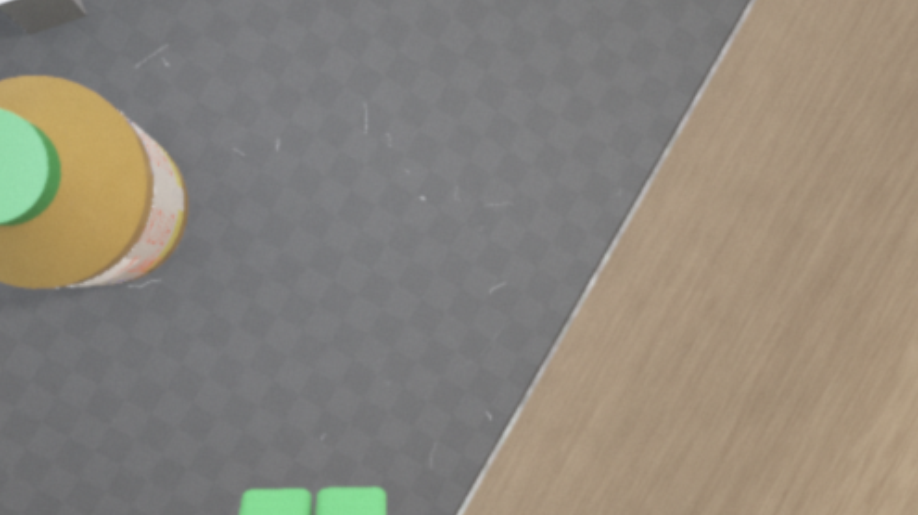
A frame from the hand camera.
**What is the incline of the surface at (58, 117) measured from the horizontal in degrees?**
Around 55 deg

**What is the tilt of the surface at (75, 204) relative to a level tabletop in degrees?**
Around 55 deg

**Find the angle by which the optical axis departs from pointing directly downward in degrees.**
Around 10 deg

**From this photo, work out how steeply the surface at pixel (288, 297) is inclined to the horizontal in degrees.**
Around 0 deg

